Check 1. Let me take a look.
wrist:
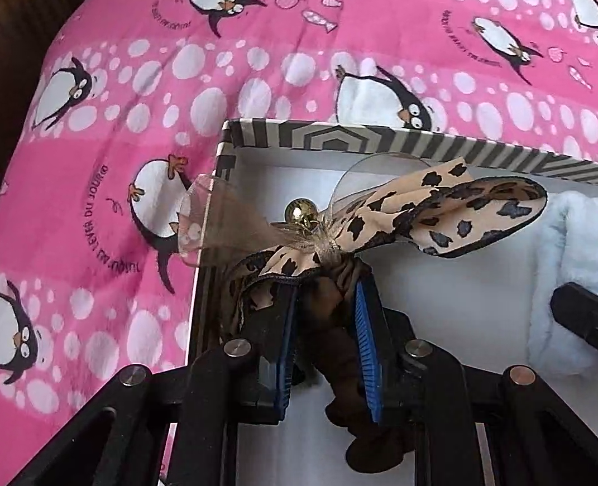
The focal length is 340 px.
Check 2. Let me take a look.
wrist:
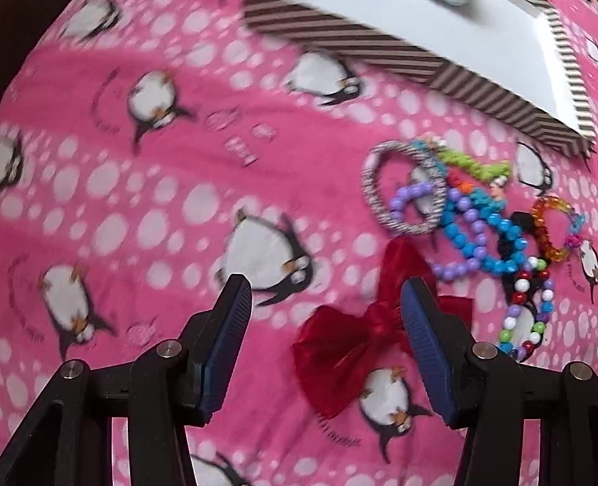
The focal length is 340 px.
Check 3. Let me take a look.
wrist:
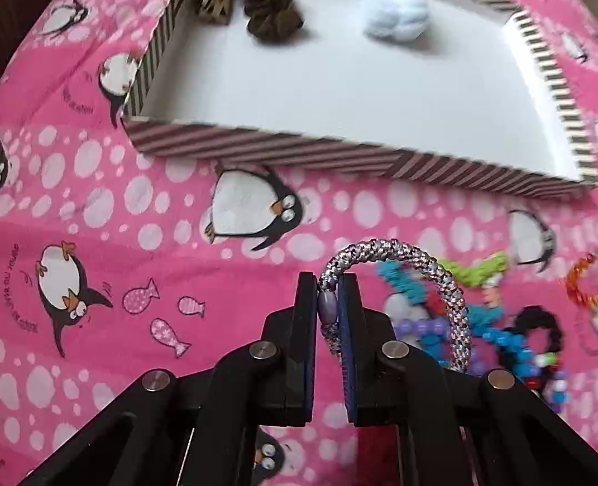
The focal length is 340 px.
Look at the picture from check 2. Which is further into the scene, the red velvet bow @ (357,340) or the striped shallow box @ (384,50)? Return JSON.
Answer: {"answer": "striped shallow box"}
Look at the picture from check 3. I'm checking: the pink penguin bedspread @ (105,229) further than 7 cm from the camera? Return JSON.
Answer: {"answer": true}
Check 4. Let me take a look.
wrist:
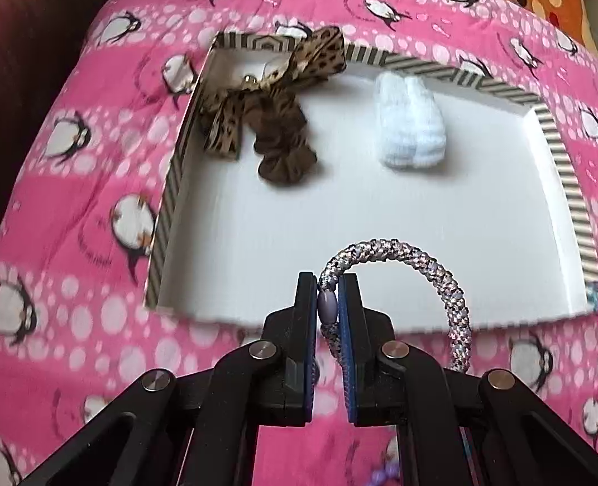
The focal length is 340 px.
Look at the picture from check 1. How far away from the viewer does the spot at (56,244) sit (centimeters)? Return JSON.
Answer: {"answer_cm": 13.5}
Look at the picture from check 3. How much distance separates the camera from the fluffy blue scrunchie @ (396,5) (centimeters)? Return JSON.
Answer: {"answer_cm": 20.5}
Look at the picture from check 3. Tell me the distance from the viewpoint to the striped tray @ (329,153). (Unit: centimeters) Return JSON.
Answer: {"answer_cm": 17.0}
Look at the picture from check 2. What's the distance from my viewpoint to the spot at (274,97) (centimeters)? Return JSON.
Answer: {"answer_cm": 20.8}
